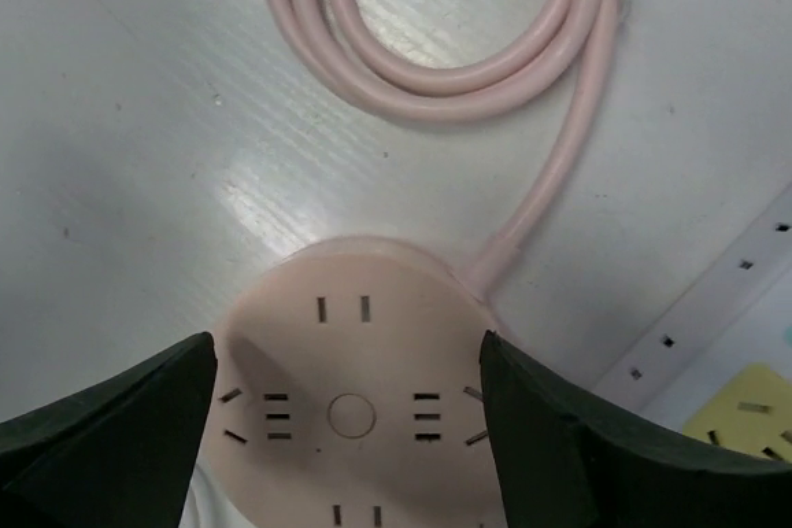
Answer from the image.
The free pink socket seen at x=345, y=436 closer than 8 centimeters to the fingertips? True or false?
True.

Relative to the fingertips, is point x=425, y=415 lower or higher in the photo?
Lower.

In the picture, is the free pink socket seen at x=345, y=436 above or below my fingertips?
Below.

